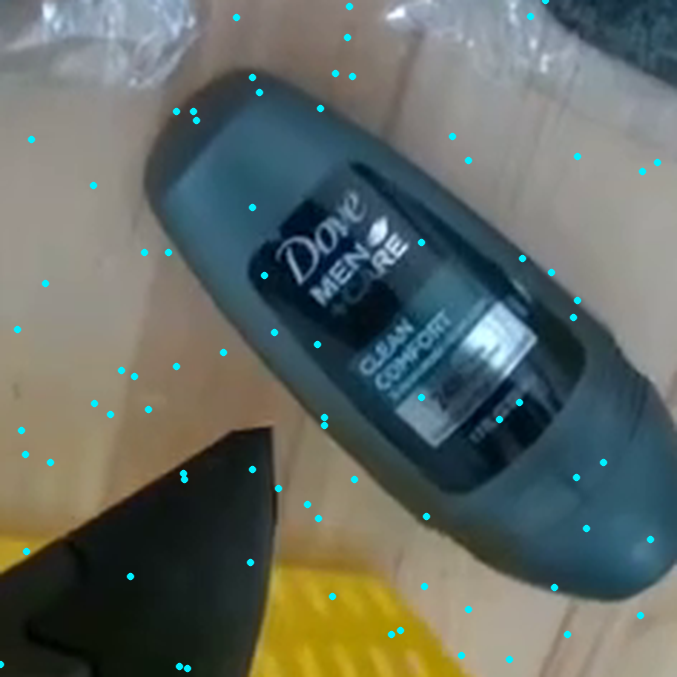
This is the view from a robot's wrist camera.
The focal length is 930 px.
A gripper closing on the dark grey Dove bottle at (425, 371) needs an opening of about 42 millimeters.
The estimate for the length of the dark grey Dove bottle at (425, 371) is 113 millimeters.
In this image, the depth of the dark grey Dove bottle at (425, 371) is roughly 144 millimeters.
